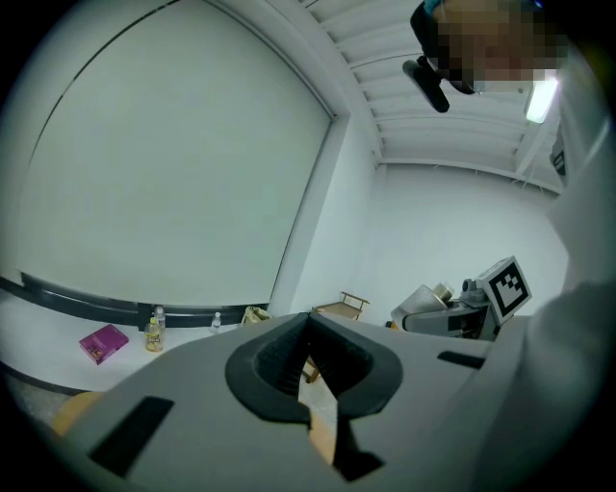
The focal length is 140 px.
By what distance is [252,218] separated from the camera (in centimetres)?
85.9

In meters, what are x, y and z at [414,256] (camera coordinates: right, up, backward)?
(1.188, -0.124, -1.385)

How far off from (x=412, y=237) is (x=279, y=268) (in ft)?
4.792

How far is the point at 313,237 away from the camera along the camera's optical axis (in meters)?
1.044

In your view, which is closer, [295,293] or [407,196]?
[295,293]

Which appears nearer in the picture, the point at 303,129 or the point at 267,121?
the point at 267,121

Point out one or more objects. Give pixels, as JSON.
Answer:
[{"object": "ceiling lamp", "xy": [542, 95]}]

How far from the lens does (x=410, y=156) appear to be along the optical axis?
1.410m

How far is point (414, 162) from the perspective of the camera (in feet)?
4.680

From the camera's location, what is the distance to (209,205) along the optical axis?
25.58 inches

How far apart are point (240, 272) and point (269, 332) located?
89.7 cm

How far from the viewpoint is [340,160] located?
108.7cm

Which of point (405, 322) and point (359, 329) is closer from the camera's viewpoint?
point (359, 329)

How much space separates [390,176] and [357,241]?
1.009 metres

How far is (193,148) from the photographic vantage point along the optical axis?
51.2 centimetres

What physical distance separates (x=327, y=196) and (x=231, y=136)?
0.743 metres

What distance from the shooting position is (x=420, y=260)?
4.398 ft

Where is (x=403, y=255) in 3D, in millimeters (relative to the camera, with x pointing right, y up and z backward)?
(1093, -116, -1454)
